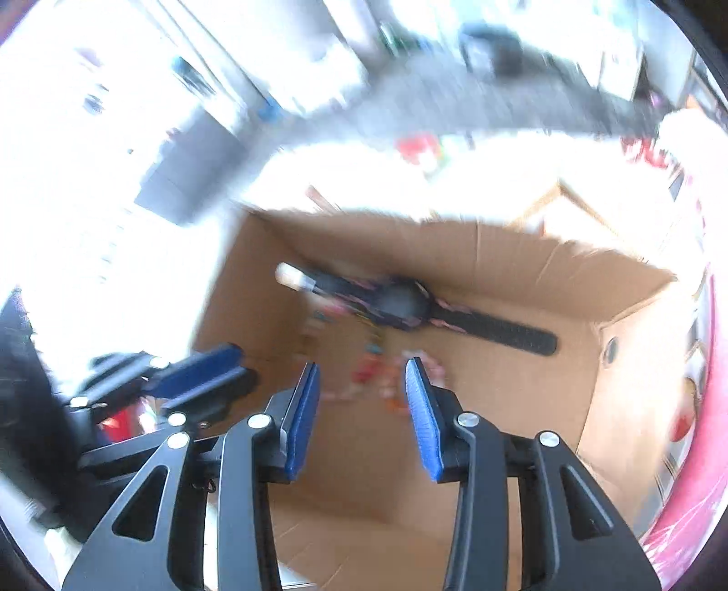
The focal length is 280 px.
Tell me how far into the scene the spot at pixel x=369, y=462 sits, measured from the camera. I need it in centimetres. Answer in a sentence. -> It's 21.3 centimetres away.
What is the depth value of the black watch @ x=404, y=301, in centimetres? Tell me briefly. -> Approximately 21.5 centimetres.
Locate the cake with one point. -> This photo doesn't show any cake.
